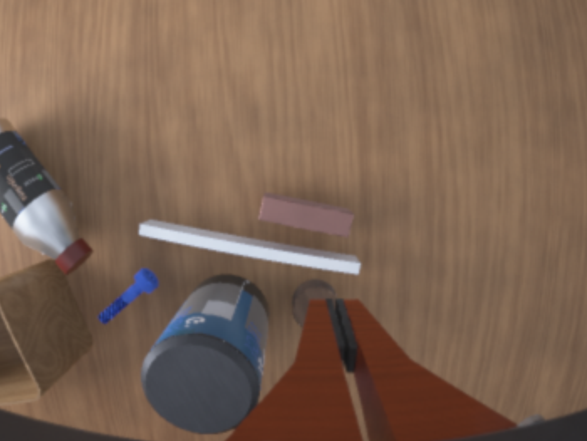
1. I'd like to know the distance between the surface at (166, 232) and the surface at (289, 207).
Approximately 9.1 centimetres
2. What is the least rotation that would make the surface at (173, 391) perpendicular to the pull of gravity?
Approximately 0 deg
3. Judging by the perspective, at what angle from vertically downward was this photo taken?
Approximately 9 deg
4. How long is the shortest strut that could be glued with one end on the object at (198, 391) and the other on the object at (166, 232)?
Approximately 2.2 centimetres
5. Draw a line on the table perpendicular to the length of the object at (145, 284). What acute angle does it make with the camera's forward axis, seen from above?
Approximately 41 deg
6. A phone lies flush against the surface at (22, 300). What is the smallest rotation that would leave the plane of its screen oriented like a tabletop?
Approximately 90 deg
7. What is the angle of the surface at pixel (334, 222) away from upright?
Approximately 90 deg
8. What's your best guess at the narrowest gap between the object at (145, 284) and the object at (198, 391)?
Approximately 2.6 centimetres
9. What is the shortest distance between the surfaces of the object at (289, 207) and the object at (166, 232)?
Approximately 1.8 centimetres
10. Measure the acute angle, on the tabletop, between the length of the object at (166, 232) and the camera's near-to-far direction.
Approximately 76 deg
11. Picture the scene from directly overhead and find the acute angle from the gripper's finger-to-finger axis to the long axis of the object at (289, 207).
Approximately 10 deg
